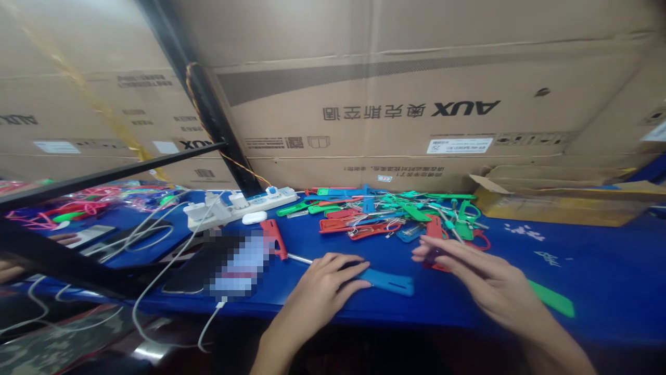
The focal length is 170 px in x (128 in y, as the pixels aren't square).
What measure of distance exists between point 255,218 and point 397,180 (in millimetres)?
434

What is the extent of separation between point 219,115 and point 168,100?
12.7 centimetres

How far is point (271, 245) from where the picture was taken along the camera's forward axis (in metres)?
0.35

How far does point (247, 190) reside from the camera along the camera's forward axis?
591mm

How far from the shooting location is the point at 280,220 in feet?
1.49

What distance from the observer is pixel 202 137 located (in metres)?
0.49

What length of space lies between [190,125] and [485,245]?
812mm

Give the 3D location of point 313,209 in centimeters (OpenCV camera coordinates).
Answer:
(-7.0, 8.0, 46.2)

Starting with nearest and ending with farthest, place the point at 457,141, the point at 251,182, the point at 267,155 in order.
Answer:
1. the point at 457,141
2. the point at 267,155
3. the point at 251,182

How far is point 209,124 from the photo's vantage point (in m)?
0.43

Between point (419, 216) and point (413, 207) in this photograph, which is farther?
point (413, 207)

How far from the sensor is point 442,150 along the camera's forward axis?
438 mm

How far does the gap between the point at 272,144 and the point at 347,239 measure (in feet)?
1.28

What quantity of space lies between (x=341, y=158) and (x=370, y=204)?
0.19 meters

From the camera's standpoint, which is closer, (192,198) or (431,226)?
(431,226)

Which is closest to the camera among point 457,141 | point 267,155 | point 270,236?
point 270,236

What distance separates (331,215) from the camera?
43.3cm

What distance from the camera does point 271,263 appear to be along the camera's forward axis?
12.90 inches

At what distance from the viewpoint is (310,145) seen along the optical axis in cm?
46.2

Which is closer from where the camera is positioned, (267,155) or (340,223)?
(340,223)

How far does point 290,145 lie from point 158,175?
0.54 meters

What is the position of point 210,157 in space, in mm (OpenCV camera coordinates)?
(-401, -126, 525)

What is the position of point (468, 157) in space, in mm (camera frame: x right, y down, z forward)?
(350, -107, 450)
